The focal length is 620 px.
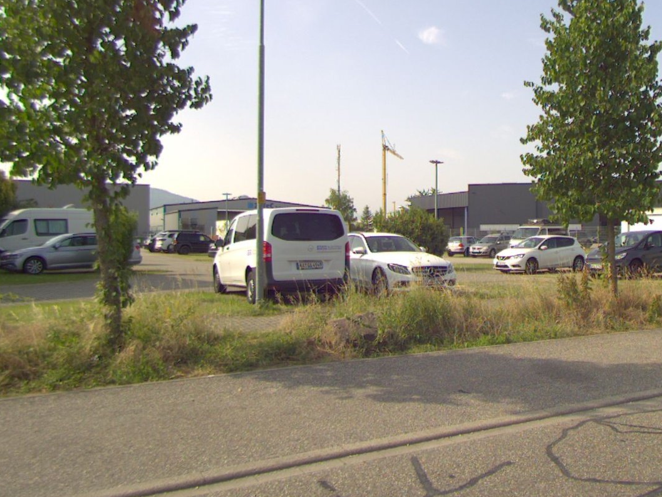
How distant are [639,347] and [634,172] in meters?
3.56

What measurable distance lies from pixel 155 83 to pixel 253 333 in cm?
327

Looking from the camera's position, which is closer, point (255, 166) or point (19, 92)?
point (19, 92)

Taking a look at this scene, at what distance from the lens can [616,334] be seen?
8668 millimetres

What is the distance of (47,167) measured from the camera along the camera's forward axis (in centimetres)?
632

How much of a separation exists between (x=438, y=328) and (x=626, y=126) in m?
4.99

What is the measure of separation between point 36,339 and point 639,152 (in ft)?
30.7

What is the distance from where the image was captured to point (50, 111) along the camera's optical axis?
6651 mm

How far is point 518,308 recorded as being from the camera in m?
9.96

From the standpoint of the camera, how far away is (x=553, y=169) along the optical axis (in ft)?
33.0

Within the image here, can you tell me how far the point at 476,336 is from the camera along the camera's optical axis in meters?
8.44

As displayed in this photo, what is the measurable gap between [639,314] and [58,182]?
344 inches

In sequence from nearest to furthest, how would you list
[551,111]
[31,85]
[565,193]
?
[31,85]
[565,193]
[551,111]

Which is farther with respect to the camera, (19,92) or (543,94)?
(543,94)

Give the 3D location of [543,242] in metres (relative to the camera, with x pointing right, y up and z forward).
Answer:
(8.68, 0.22, 24.23)

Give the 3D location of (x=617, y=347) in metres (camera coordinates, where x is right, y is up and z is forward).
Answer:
(3.72, -1.24, 7.63)

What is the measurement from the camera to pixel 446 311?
28.7 ft

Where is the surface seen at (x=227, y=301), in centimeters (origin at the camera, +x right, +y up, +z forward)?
(-194, -97, 1239)

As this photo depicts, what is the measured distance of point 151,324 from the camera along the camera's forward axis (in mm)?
7902

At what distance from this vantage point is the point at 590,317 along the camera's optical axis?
954 cm

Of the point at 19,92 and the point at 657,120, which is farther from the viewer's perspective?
the point at 657,120

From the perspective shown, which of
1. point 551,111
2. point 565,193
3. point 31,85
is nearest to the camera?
point 31,85

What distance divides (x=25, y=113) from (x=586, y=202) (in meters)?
7.86
